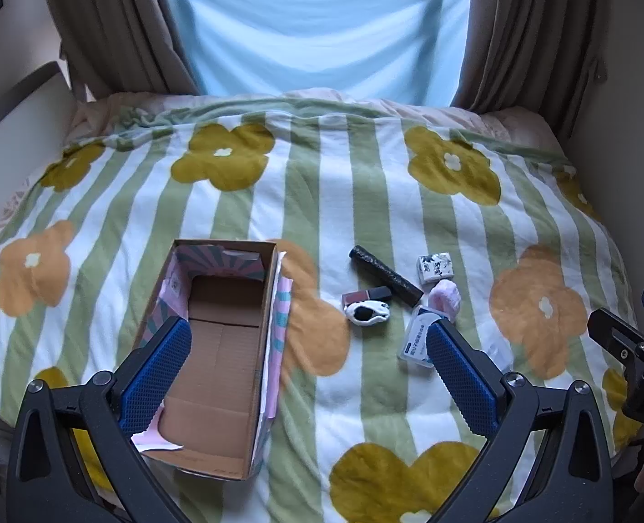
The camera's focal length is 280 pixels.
Tell me how far it is between the spot at pixel column 86, row 127 and the spot at pixel column 201, row 62. Use cm. No need to be exact. Don't use digits. forty-three centimetres
Answer this for the image: the spot at pixel column 201, row 62 closer to the camera than the spot at pixel column 449, row 362? Reply YES or NO. NO
Estimate the camera's range to the spot at pixel column 217, row 71. Use cm. No need to be exact. Don't use digits. seventy centimetres
